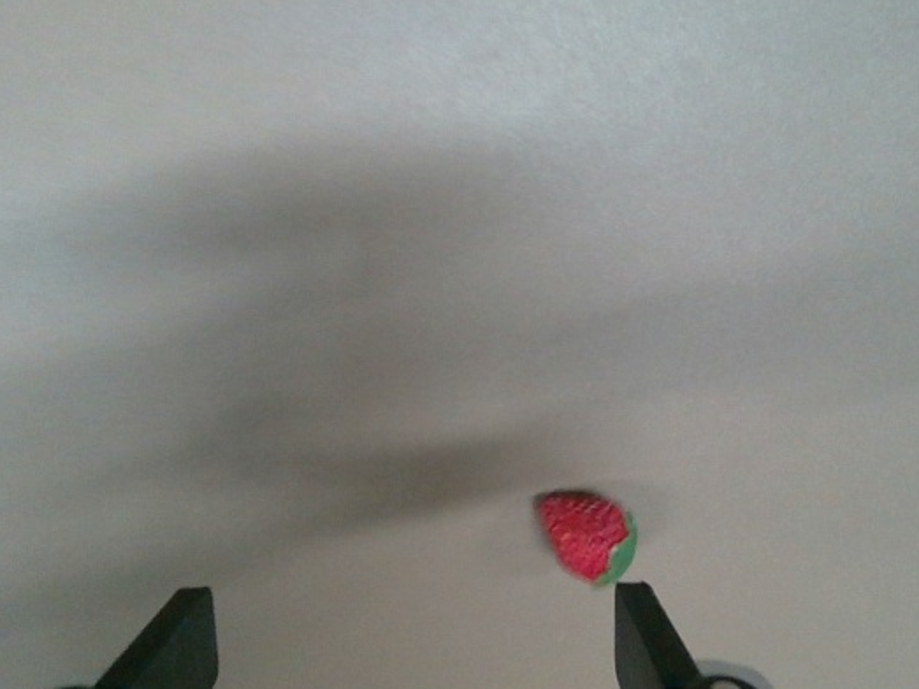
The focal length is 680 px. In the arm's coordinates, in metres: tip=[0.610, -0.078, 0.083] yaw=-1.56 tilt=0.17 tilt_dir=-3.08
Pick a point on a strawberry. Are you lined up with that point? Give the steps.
Strawberry: at (591, 533)
Going straight down, the gripper lands at: (427, 448)
Offset right in the image: about 0.058 m
Offset up in the image: about -0.026 m
Image right, in the arm's axes = (cos(yaw), sin(yaw)) = (cos(-1.56), sin(-1.56)) = (0.011, -1.000)
Image up, in the arm's axes = (-sin(yaw), cos(yaw)) = (1.000, 0.011)
Move = offset right * image right + offset up * image up = 0.058 * (0.011, -1.000) + (-0.026) * (1.000, 0.011) = (-0.025, -0.058) m
New position = tip + move = (0.610, -0.078) + (-0.025, -0.058) = (0.585, -0.136) m
Distance to move = sqrt((-0.025)^2 + (-0.058)^2) = 0.063 m
Lined up (within 0.02 m)? 0.063 >= 0.02, so no
